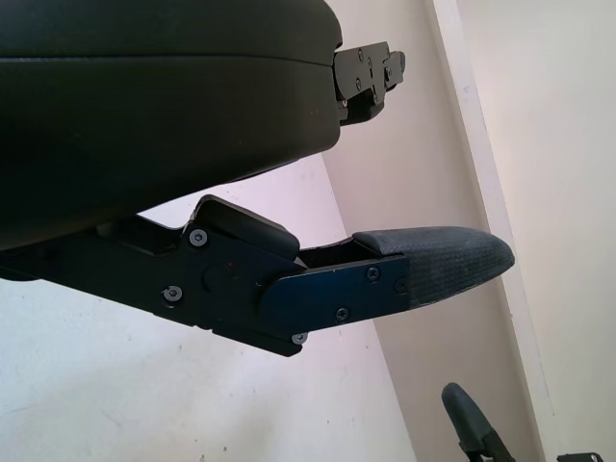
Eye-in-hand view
camera to pixel x=556, y=234 distance pls
Use inches. A rough figure will do.

23 inches.

what is distance of pixel x=108, y=423 to the camera
Use inches. A rough figure will do.

8 inches.

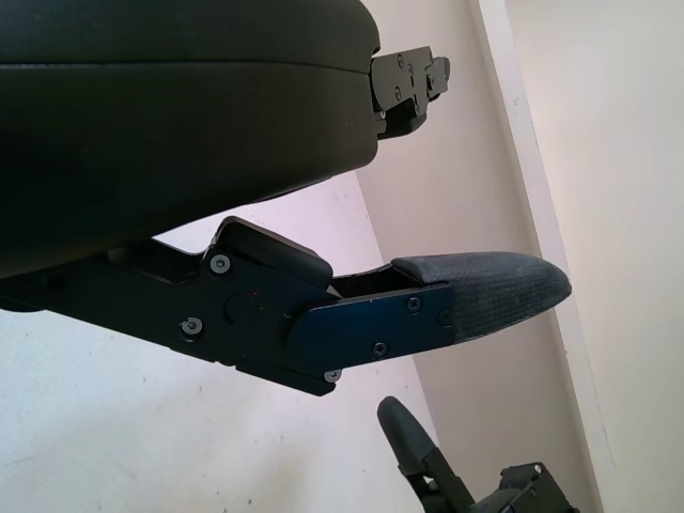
camera to pixel x=601, y=152 distance pls
Use inches. A rough figure will do.

22 inches.

what is distance of pixel x=477, y=72 to the camera
Use inches. A rough figure will do.

21 inches.

